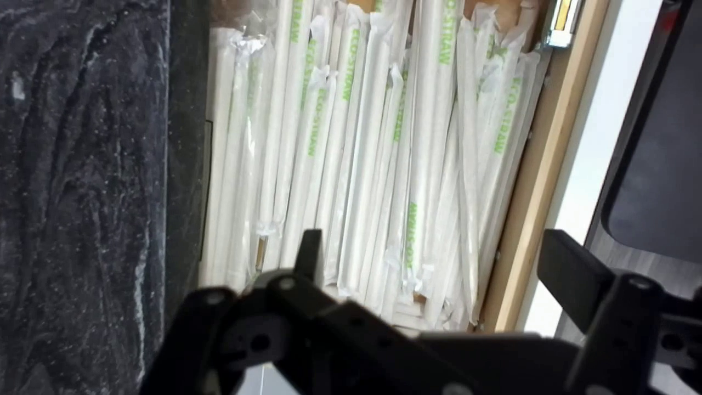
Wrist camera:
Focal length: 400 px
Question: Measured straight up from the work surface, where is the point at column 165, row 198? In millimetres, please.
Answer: around 0 mm

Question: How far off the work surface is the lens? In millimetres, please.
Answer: around 209 mm

